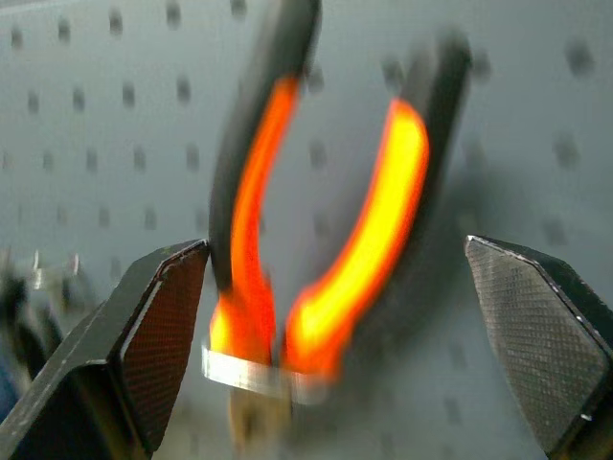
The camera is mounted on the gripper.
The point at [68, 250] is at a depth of 18.4 centimeters.
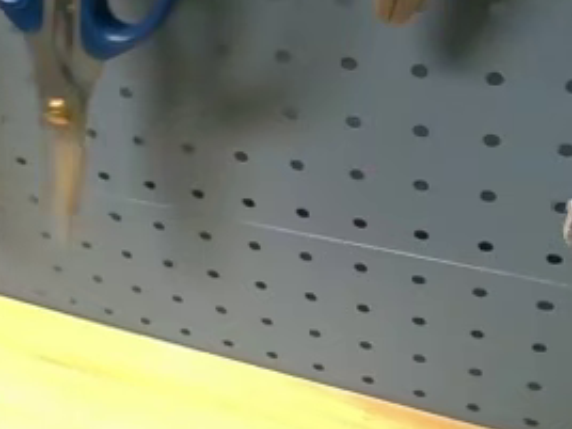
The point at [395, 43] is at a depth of 29.2 centimeters.
